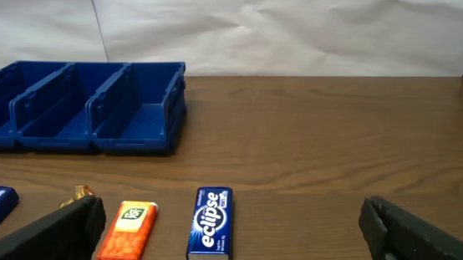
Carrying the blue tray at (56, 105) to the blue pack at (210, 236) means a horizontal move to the right in the frame.
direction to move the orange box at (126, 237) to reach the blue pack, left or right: right
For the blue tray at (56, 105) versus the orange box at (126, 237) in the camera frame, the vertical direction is up.
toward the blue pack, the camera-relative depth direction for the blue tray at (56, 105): closer
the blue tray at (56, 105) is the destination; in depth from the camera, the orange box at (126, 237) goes farther
